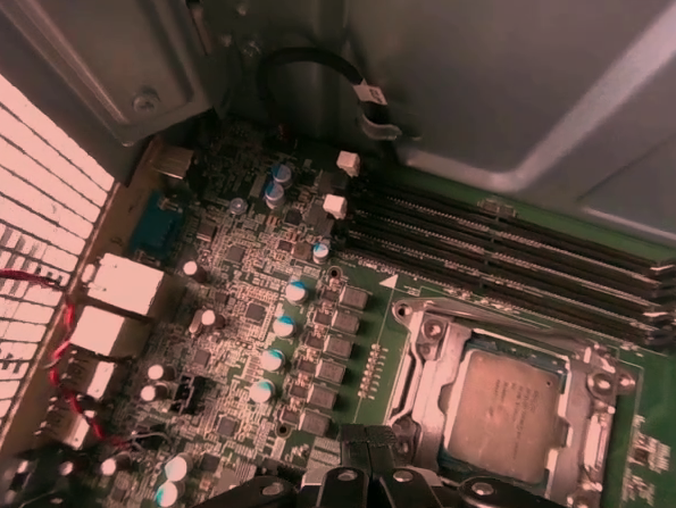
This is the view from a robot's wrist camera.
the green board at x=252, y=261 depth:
19 cm
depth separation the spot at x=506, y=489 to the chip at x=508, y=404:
7 cm
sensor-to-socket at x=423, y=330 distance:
18 cm
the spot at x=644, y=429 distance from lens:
18 cm
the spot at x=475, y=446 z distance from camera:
17 cm
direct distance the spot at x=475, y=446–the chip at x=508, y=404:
2 cm
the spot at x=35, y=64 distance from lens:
11 cm
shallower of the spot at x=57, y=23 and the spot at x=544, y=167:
the spot at x=57, y=23
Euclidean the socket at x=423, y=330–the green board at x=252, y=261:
8 cm
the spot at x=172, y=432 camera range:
17 cm
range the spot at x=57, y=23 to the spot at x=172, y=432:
14 cm
